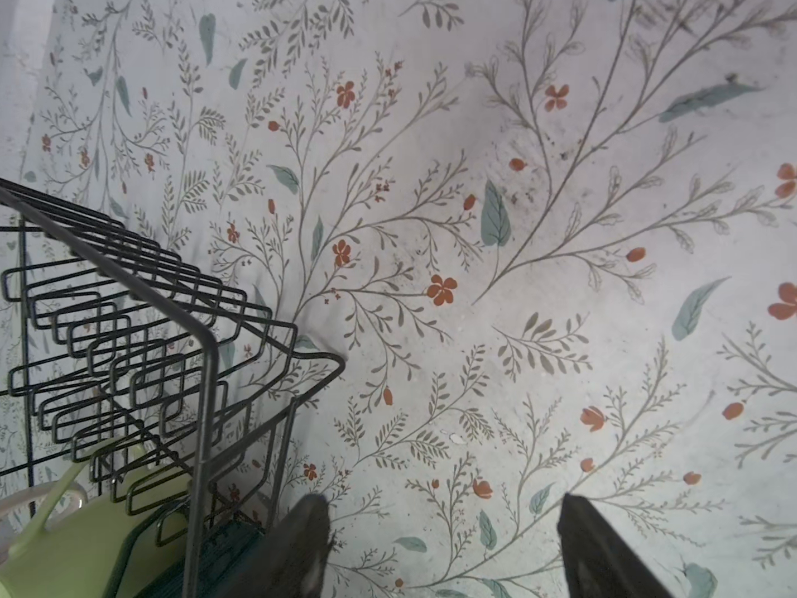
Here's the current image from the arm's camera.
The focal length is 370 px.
The TCP, moving up or down in the tool frame to center on the pale yellow-green mug seen at (58, 563), needs to go 0.163 m down.
The lateral correction needed for the pale yellow-green mug seen at (58, 563) is to the left.
